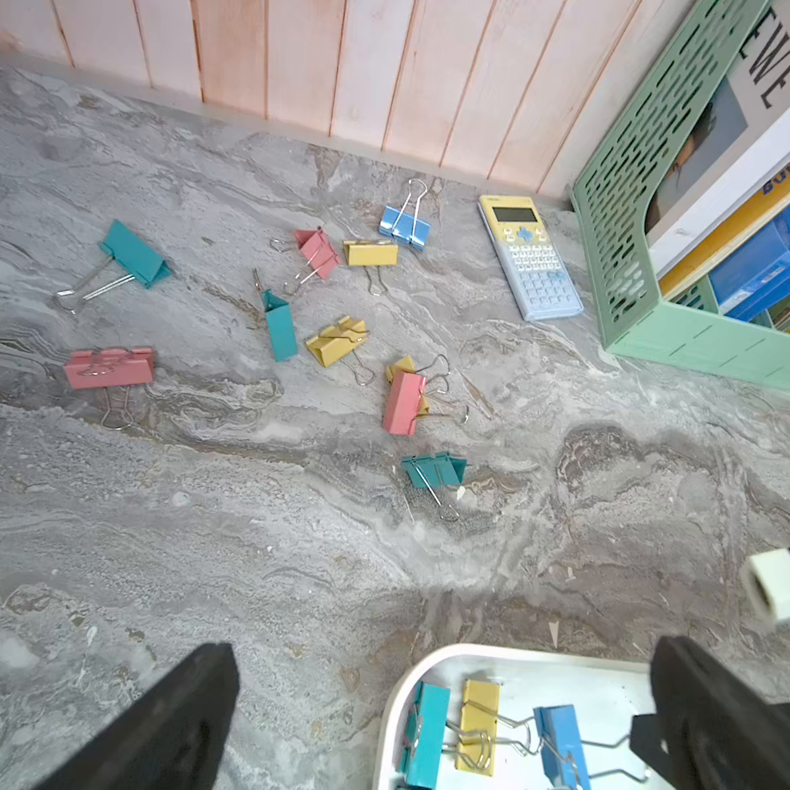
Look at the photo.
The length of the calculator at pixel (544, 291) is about sixteen centimetres.
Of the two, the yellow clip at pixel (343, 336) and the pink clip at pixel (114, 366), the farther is the yellow clip.
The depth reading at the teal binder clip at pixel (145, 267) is thirty-six centimetres.
